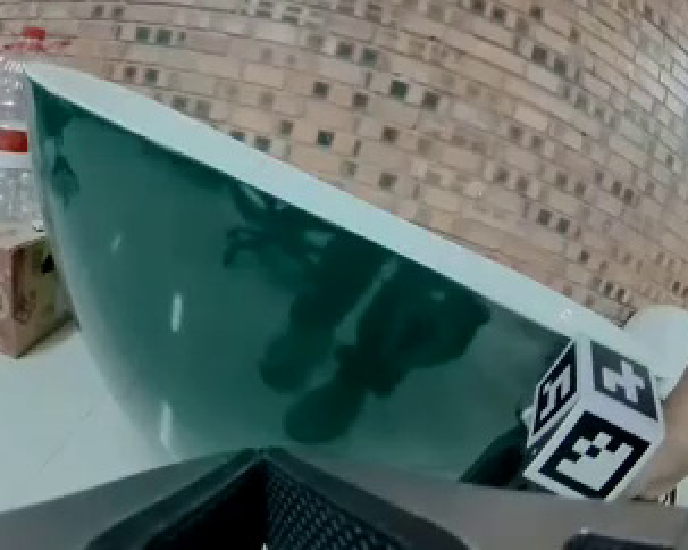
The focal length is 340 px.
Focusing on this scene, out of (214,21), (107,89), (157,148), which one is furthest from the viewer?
(214,21)

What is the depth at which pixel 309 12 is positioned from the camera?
0.814m

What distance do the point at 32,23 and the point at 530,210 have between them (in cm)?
175.9

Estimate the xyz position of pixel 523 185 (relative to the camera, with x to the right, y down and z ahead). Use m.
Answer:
(0.551, -0.263, 1.022)

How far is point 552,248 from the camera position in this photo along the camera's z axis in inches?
43.18

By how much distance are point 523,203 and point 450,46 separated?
501 millimetres

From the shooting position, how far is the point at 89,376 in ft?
2.310

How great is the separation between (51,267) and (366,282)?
863 mm

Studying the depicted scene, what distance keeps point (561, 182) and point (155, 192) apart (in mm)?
1167

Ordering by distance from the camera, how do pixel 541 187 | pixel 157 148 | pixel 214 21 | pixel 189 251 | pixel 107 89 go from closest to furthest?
1. pixel 157 148
2. pixel 189 251
3. pixel 107 89
4. pixel 214 21
5. pixel 541 187

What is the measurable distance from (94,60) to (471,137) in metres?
1.173

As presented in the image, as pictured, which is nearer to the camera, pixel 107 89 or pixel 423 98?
pixel 107 89

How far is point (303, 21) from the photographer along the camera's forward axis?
0.821 m

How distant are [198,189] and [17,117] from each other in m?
0.810

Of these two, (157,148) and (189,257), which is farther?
(189,257)

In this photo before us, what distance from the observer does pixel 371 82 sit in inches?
35.27

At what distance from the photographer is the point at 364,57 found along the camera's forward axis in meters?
0.871

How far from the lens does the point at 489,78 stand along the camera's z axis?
2.999ft

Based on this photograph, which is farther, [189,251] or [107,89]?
[107,89]

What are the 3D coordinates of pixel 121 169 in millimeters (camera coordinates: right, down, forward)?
(-183, -91, 241)

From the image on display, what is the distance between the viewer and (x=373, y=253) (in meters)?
0.296

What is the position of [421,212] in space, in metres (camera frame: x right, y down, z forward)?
(0.230, -0.182, 1.028)

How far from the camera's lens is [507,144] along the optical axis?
38.56 inches
